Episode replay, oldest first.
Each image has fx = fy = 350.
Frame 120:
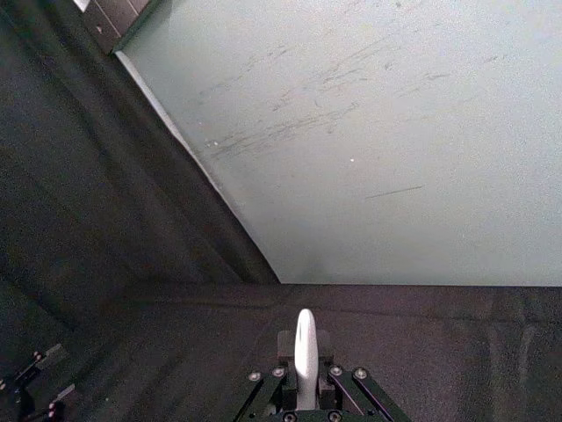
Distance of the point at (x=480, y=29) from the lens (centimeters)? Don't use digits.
Forty-five centimetres.

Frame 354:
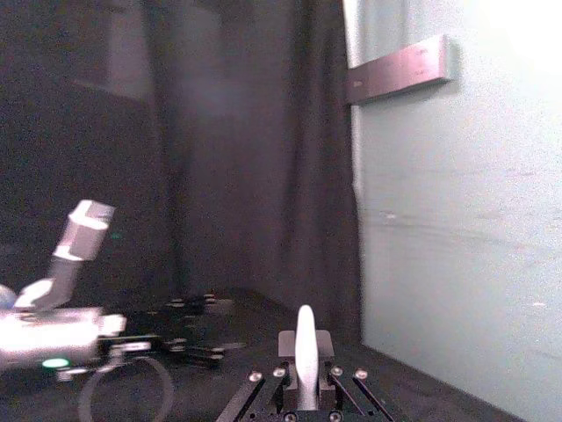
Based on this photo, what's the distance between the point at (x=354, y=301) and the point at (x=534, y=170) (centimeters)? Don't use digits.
Fifty-one centimetres.

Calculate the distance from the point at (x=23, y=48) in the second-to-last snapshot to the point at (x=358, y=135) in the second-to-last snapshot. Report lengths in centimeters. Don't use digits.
Seventy-two centimetres.

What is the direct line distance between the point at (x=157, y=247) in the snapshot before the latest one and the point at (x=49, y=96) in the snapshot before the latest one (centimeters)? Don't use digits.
Forty-two centimetres.

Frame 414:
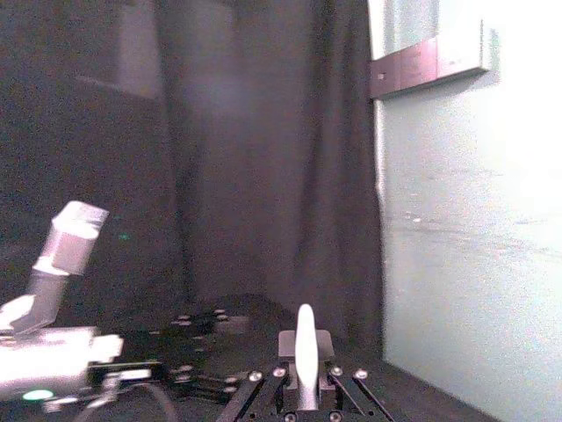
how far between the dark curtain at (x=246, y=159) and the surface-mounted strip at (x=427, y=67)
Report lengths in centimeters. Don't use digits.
Forty-three centimetres.

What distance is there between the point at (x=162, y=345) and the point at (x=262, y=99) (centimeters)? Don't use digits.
Sixty centimetres.

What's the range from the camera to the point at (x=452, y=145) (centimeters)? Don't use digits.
Seventy centimetres.

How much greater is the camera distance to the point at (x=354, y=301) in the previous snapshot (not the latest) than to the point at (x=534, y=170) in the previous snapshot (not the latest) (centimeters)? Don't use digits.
Thirty-one centimetres.

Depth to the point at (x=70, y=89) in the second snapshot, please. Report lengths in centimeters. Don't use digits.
Seventy centimetres.

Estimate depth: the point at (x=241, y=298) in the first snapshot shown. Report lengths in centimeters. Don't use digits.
Fifty-four centimetres.

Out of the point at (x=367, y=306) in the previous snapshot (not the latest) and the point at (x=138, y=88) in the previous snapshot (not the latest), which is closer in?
The point at (x=138, y=88) in the previous snapshot (not the latest).

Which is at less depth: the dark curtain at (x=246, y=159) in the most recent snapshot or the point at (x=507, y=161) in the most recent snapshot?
The point at (x=507, y=161) in the most recent snapshot.

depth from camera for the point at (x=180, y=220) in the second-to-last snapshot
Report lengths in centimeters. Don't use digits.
Eighty-two centimetres.

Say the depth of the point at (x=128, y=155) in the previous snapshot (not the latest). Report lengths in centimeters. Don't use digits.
Seventy-five centimetres.

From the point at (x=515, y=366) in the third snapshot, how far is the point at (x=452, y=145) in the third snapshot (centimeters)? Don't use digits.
Forty-four centimetres.

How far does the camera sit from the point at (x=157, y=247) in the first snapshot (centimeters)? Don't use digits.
Ninety-one centimetres.

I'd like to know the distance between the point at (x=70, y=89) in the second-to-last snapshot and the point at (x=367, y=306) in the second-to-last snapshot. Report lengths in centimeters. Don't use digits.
Eighty-seven centimetres.

